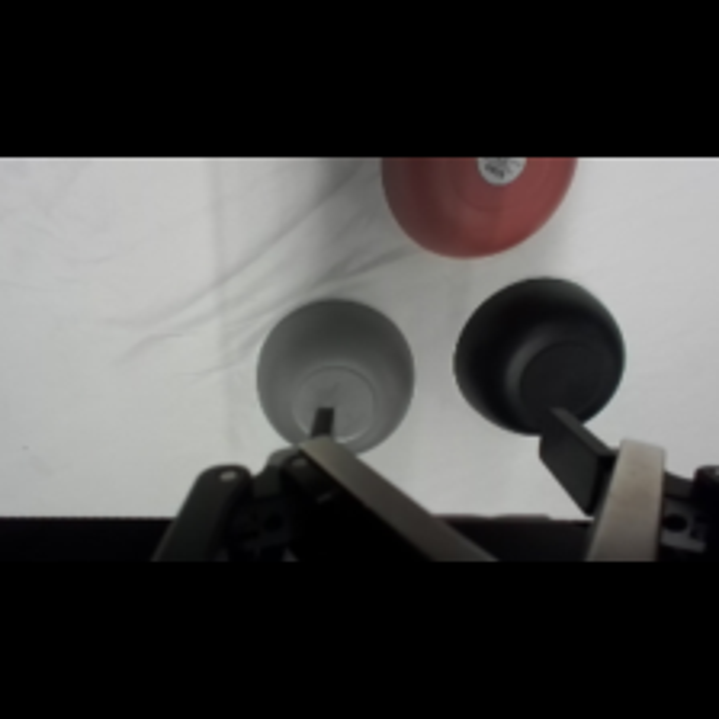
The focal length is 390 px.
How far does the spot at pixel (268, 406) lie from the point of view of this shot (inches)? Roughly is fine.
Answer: 16
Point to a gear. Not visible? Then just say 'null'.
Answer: null
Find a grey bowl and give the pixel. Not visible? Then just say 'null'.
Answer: (335, 373)
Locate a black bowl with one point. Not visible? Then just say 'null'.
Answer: (537, 357)
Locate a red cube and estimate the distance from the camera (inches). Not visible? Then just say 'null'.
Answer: null
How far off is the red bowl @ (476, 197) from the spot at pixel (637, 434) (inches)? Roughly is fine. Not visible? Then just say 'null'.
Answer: 15
